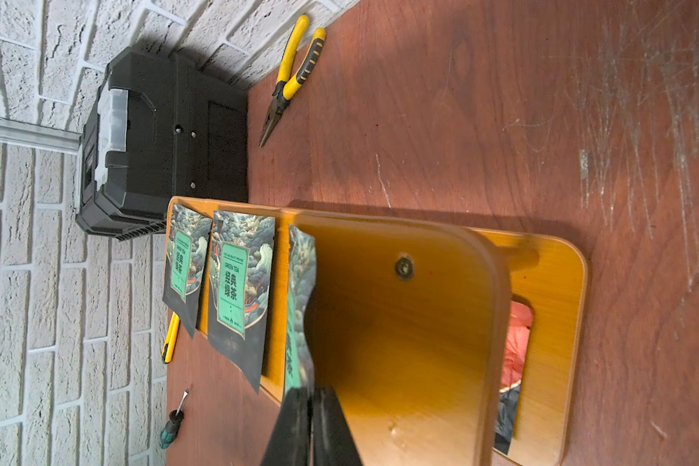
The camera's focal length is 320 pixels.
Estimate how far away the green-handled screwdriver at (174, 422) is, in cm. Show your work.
Actual size ~ 13.8 cm
Endpoints: (162, 448), (189, 390)
Size in the image = sqrt((189 - 162)**2 + (448 - 390)**2) = 64 px
Distance from the camera = focal length * actual size / size in the image = 320 * 13.8 / 64 = 69.0 cm
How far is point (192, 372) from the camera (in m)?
0.623
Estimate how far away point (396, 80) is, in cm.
29.2
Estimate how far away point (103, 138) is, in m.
0.406
